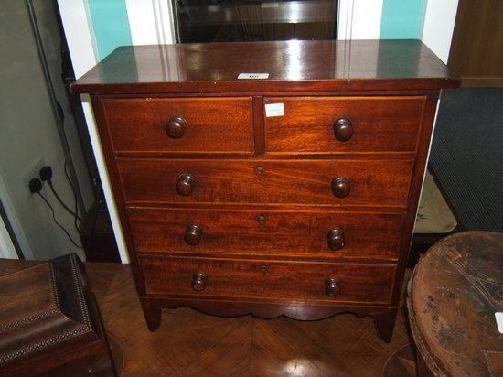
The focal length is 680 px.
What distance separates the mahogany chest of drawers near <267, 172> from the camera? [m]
Approximately 1.763 m
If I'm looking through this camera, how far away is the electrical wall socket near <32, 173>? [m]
Approximately 2.321 m
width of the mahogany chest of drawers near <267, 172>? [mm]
Approximately 819 mm
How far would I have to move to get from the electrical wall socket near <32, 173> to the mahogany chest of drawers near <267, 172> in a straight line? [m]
Approximately 0.966 m
